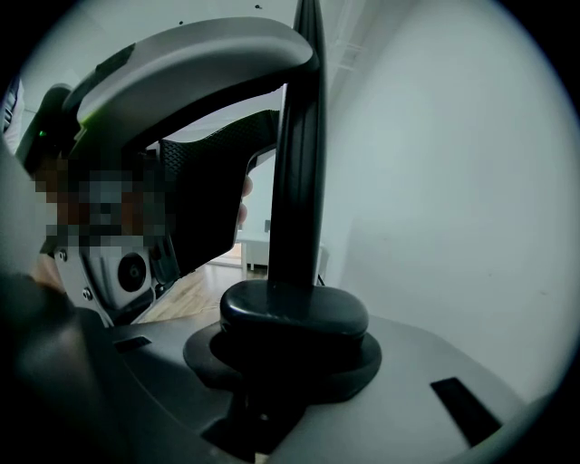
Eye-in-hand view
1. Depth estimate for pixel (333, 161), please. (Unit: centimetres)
It's 182.1 cm away.
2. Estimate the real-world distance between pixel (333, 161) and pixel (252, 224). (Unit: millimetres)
Roughly 1619 mm.
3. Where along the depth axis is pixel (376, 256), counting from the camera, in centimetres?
Somewhere near 89.2 cm.
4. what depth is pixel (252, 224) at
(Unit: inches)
Roughly 89.7 in from the viewpoint.
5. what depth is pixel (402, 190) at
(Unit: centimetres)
67.6 cm or so.
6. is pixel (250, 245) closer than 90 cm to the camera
no
